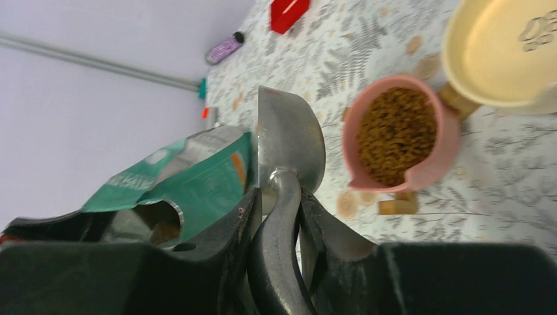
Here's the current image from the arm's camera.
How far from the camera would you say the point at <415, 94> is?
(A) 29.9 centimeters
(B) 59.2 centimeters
A
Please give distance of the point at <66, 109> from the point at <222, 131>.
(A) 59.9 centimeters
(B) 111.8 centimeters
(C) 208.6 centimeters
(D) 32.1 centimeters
A
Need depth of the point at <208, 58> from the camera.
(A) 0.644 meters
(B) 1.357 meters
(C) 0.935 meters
C
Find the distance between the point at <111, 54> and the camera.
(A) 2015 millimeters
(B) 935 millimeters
B
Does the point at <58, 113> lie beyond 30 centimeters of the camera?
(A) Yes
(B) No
A
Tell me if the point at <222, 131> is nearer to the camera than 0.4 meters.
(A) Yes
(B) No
B
